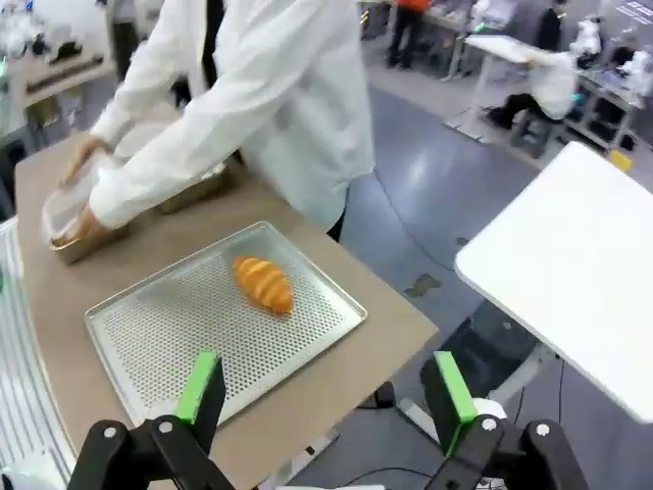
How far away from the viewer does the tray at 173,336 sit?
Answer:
Approx. 561 millimetres.
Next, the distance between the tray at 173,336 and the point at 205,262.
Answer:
Approx. 166 millimetres.
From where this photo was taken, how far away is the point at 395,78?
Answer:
Approx. 4106 millimetres.
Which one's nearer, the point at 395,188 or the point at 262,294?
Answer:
The point at 262,294.
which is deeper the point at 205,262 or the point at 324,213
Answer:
The point at 324,213.
